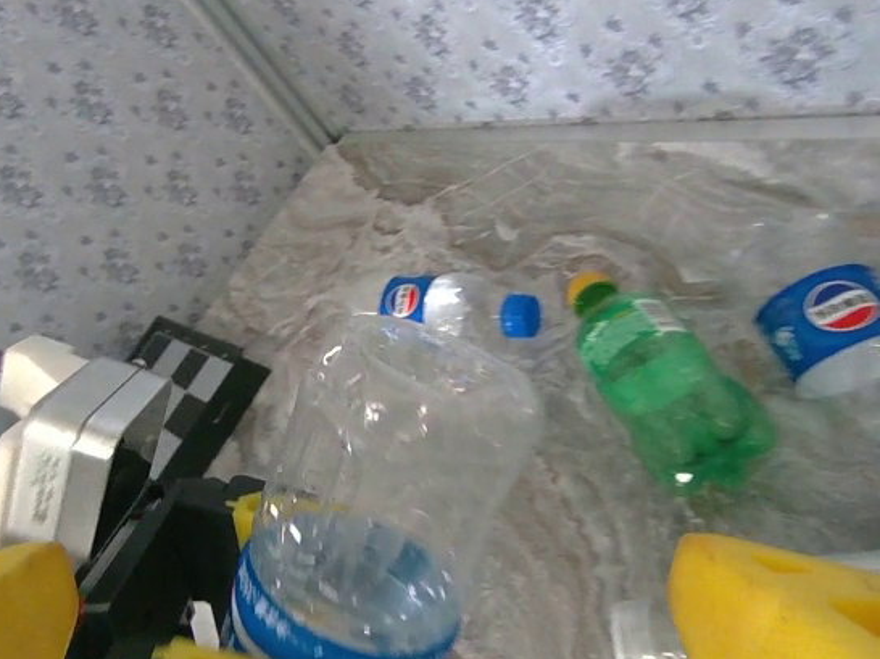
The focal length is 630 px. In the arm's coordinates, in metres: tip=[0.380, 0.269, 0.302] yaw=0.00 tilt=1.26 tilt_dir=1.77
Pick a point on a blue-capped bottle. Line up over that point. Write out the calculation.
Blue-capped bottle: pixel (413, 431)
Going straight down, the gripper lands: below the image
Gap right in the image: about -0.012 m
Gap up in the image: about 0.052 m
Image right, in the arm's axes = (cos(yaw), sin(yaw)) = (cos(0.00), sin(0.00)) = (1.000, 0.000)
Image up, in the arm's axes = (-sin(yaw), cos(yaw)) = (0.000, 1.000)
Move = gap right * image right + gap up * image up = -0.012 * (1.000, 0.000) + 0.052 * (0.000, 1.000) = (-0.012, 0.052) m
Goal = tip + move = (0.380, 0.269) + (-0.012, 0.052) = (0.368, 0.321) m
Length of the move = sqrt((-0.012)^2 + 0.052^2) = 0.053 m
Lined up already (within 0.02 m)? 0.053 >= 0.02, so no
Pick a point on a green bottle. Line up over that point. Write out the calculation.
Green bottle: pixel (698, 427)
Going straight down, the gripper lands: below the image
Gap right in the image: about 0.049 m
Gap up in the image: about 0.129 m
Image right, in the arm's axes = (cos(yaw), sin(yaw)) = (cos(0.00), sin(0.00)) = (1.000, 0.000)
Image up, in the arm's axes = (-sin(yaw), cos(yaw)) = (0.000, 1.000)
Move = gap right * image right + gap up * image up = 0.049 * (1.000, 0.000) + 0.129 * (0.000, 1.000) = (0.049, 0.129) m
Goal = tip + move = (0.380, 0.269) + (0.049, 0.129) = (0.429, 0.398) m
Length of the move = sqrt(0.049^2 + 0.129^2) = 0.138 m
Lined up already (within 0.02 m)? 0.138 >= 0.02, so no
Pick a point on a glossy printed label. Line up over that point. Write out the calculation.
Glossy printed label: pixel (821, 314)
Going straight down, the gripper lands: below the image
Gap right in the image: about 0.118 m
Gap up in the image: about 0.167 m
Image right, in the arm's axes = (cos(yaw), sin(yaw)) = (cos(0.00), sin(0.00)) = (1.000, 0.000)
Image up, in the arm's axes = (-sin(yaw), cos(yaw)) = (0.000, 1.000)
Move = gap right * image right + gap up * image up = 0.118 * (1.000, 0.000) + 0.167 * (0.000, 1.000) = (0.118, 0.167) m
Goal = tip + move = (0.380, 0.269) + (0.118, 0.167) = (0.498, 0.436) m
Length of the move = sqrt(0.118^2 + 0.167^2) = 0.204 m
Lined up already (within 0.02 m)? 0.204 >= 0.02, so no
